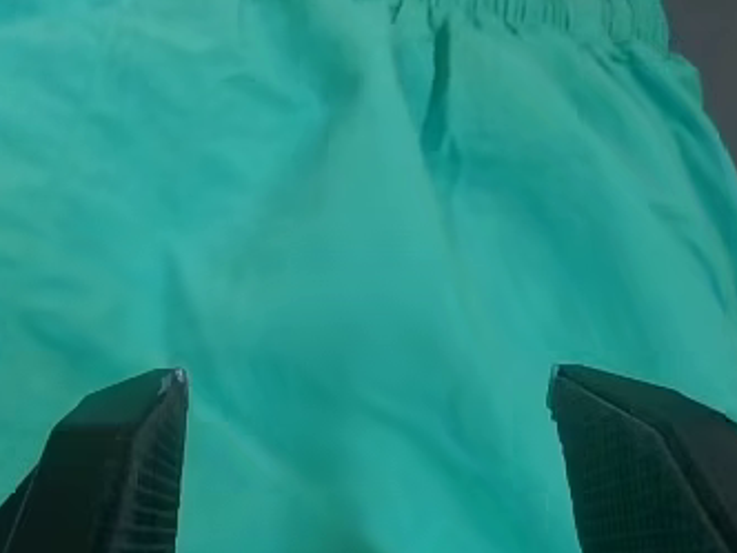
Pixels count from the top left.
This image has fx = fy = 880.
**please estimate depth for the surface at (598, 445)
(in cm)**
9.4 cm.

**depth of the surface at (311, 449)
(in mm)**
156 mm.

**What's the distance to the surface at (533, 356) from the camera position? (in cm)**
18.5 cm.

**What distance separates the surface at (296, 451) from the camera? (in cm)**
15.5 cm.

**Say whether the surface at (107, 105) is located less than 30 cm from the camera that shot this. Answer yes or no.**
Yes.

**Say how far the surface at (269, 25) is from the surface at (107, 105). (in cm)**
5.1 cm.

